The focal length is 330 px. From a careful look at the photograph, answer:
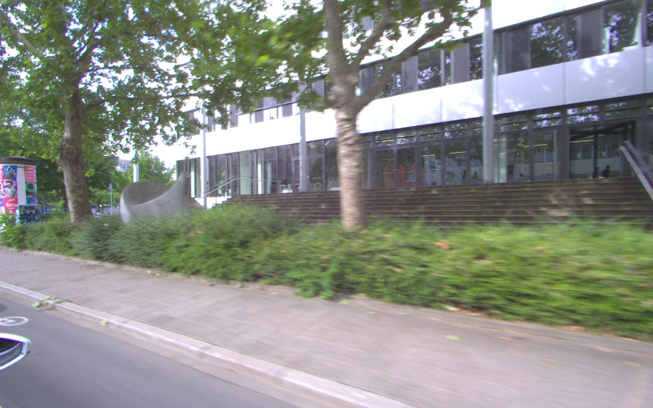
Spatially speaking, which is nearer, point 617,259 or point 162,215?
point 617,259

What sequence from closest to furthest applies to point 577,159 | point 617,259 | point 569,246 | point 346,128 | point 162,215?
point 617,259
point 569,246
point 346,128
point 162,215
point 577,159

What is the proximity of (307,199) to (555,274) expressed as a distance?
12.0m

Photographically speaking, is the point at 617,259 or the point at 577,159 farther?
the point at 577,159

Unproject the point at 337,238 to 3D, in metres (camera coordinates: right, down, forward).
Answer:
(0.18, 0.53, 5.41)

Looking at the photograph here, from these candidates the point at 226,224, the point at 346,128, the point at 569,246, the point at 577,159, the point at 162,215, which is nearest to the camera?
the point at 569,246

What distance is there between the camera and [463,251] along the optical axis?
4.72m

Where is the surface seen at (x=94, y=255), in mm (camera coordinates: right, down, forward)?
(-6325, 1357, 9095)

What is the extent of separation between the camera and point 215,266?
20.2ft

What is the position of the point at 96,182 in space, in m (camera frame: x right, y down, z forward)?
(-27.34, -2.45, 39.90)

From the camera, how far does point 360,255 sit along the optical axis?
4837mm

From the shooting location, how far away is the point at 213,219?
24.0 feet

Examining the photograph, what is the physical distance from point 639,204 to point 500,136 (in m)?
8.23

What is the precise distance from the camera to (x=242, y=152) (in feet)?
80.9

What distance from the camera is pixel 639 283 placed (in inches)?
131

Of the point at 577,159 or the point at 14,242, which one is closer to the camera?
the point at 14,242

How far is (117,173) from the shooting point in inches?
1812

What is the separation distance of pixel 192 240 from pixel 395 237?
14.0ft

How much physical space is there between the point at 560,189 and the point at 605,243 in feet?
24.1

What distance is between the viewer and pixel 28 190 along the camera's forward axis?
59.5 ft

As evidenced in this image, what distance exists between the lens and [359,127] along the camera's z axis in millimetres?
5442

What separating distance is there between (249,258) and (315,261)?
1534mm

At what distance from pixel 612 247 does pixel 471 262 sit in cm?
166
